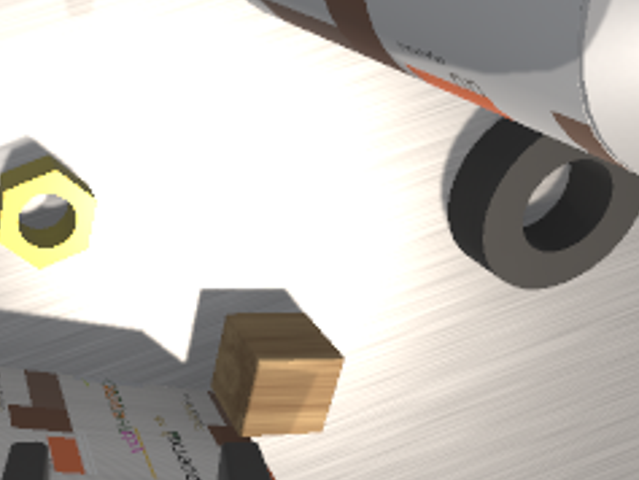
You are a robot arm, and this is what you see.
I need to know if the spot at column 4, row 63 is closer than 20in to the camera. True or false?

True.

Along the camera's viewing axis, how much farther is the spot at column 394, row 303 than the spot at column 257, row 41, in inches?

My estimate is 2.6in.

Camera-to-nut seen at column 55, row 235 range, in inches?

Its depth is about 8.2in.

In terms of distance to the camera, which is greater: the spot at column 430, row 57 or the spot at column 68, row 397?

the spot at column 68, row 397

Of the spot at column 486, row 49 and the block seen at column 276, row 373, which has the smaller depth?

That would be the spot at column 486, row 49.

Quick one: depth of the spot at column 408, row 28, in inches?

Its depth is about 5.3in.

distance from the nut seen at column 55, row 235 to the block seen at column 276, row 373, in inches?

3.1in or so.

